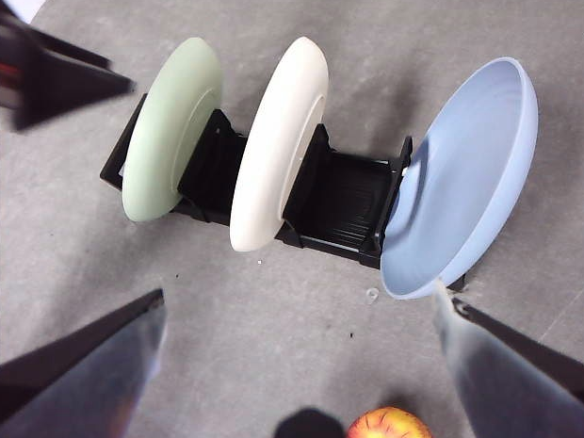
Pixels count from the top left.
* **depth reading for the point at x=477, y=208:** 30 cm.
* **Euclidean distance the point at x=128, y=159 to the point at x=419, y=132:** 30 cm.
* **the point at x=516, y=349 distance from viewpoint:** 9 cm.
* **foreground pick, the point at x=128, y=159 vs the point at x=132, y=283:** The point at x=128, y=159.
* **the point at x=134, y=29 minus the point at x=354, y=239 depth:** 27 cm.
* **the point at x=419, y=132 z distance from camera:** 47 cm.
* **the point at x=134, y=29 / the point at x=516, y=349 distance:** 78 cm.
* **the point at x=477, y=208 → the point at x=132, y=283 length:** 40 cm.
